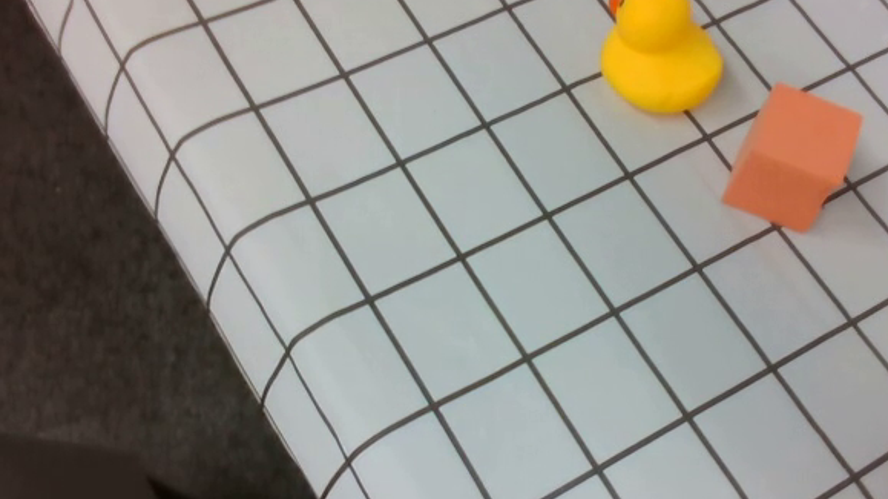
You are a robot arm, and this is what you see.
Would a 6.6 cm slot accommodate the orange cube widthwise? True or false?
True.
